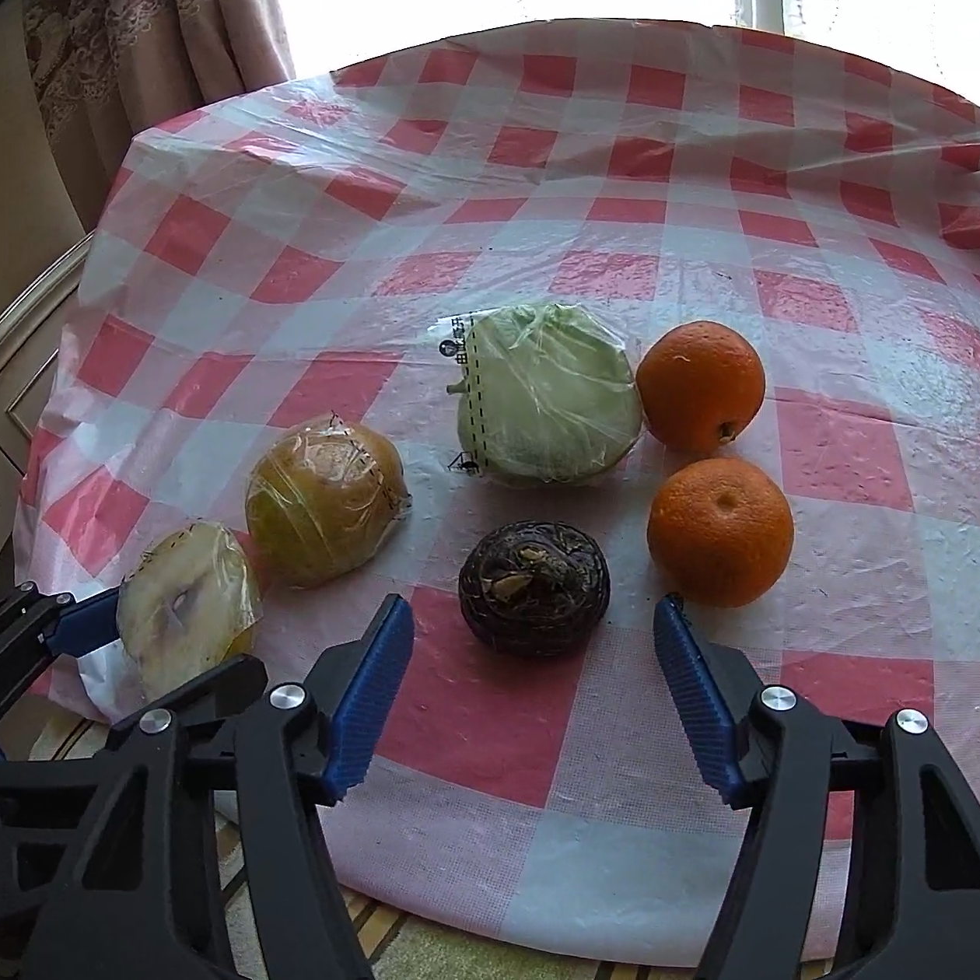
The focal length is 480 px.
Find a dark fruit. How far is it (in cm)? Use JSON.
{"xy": [533, 586], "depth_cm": 11.8}
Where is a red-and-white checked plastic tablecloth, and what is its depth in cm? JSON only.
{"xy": [880, 467], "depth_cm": 15.0}
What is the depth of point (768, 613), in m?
0.127
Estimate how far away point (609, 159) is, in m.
0.362
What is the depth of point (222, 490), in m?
0.186
